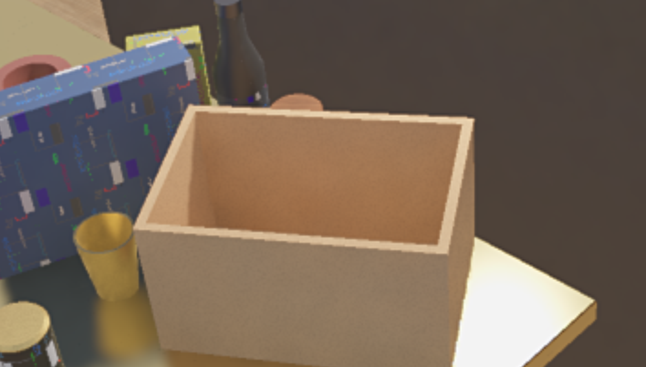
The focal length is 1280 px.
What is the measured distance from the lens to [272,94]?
214.5 cm

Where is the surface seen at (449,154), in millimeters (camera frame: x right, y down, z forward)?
(128, -30, 1339)

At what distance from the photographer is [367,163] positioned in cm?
136.8

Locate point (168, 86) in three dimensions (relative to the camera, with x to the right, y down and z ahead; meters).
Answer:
(-0.166, -0.105, 1.378)

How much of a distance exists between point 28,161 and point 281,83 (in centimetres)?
80.1

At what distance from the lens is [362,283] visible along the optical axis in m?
1.21

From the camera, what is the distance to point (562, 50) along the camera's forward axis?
64.21 inches

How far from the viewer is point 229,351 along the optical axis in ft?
4.32

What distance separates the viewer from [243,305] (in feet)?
4.16

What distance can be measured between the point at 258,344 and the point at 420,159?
25.5 cm

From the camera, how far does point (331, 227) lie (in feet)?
4.72

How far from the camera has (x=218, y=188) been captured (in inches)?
56.47

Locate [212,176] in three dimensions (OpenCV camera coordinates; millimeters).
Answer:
(-122, -8, 1423)

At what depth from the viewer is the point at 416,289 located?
1.20 m
